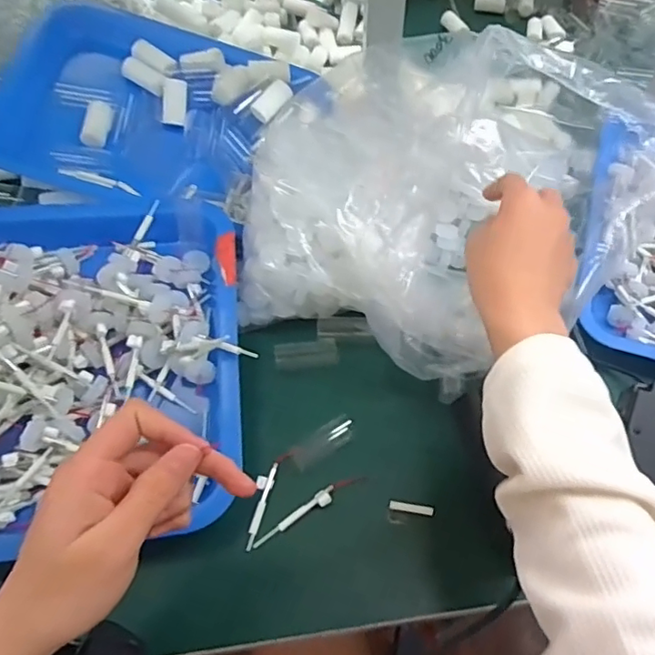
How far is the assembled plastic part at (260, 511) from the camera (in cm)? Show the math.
Opposite edges: (273, 464), (249, 551)
Real size ≈ 6.2 cm
Apparent size = √((273 - 249)² + (551 - 464)²) = 90 px
Focal length ≈ 560 px
Distance = focal length · real size / apparent size = 560 · 6.2 / 90 = 38.6 cm
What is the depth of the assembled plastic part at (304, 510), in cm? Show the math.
Opposite edges: (255, 549), (350, 479)
Real size ≈ 8.2 cm
Apparent size = √((350 - 255)² + (549 - 479)²) = 118 px
Distance = focal length · real size / apparent size = 560 · 8.2 / 118 = 38.9 cm
